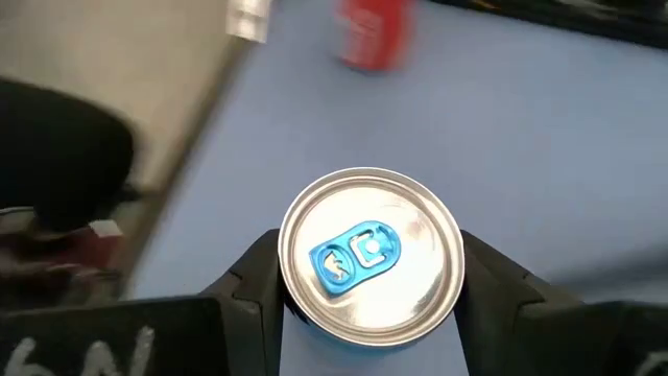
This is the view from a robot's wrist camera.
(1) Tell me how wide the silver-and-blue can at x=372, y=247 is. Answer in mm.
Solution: Roughly 48 millimetres.
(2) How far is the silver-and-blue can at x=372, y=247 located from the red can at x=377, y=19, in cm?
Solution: About 21.6 centimetres apart.
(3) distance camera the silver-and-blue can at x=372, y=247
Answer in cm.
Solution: It's roughly 8.7 centimetres from the lens.
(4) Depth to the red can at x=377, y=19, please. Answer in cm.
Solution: It's roughly 24.9 centimetres from the lens.
